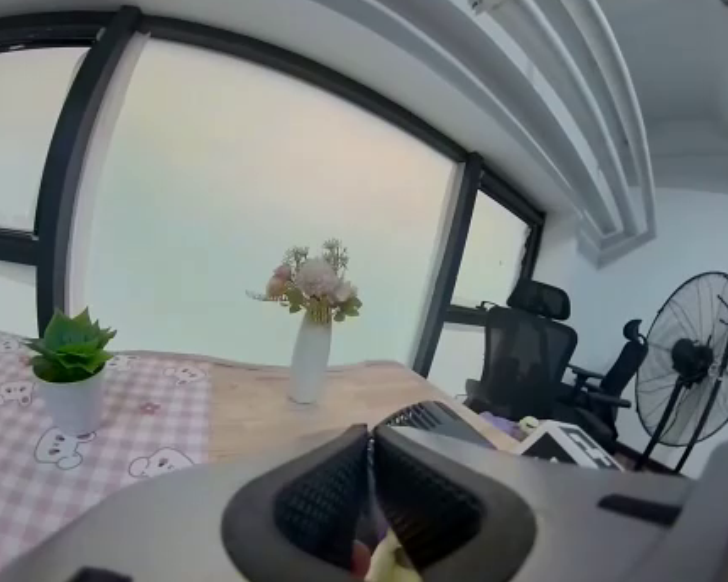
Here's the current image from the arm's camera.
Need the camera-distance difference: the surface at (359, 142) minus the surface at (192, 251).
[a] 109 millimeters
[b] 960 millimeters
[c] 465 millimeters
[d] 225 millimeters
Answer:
[d]
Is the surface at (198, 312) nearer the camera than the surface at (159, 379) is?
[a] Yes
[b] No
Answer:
[b]
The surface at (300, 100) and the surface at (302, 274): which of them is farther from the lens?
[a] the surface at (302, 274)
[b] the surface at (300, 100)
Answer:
[b]
